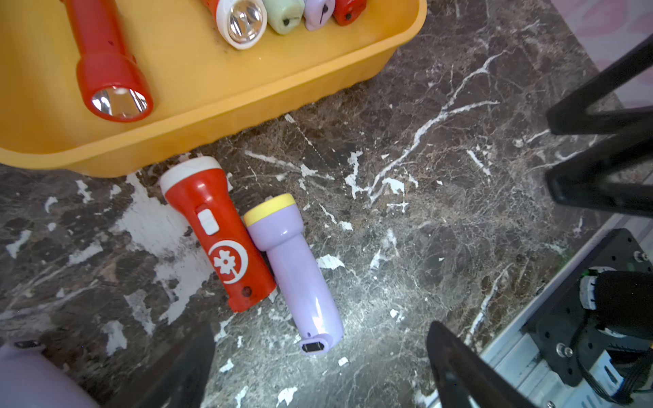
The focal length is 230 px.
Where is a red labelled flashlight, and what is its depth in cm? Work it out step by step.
Pixel: (194, 183)
Opposite edges: (181, 163), (262, 299)
Span in pixels = √((262 − 181)² + (299 − 163)²) = 158 px
Physical span ≈ 11.3 cm
Distance from the camera = focal length × physical span ÷ span in pixels = 230 × 11.3 ÷ 158 = 16.4 cm
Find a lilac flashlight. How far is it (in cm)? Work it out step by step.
Pixel: (273, 221)
Opposite edges: (265, 202), (330, 348)
Span in pixels = √((330 − 265)² + (348 − 202)²) = 160 px
Physical span ≈ 11.7 cm
Distance from the camera = focal length × physical span ÷ span in pixels = 230 × 11.7 ÷ 160 = 16.8 cm
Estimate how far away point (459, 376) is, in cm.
7.5
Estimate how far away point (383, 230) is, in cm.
23.8
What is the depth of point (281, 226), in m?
0.179
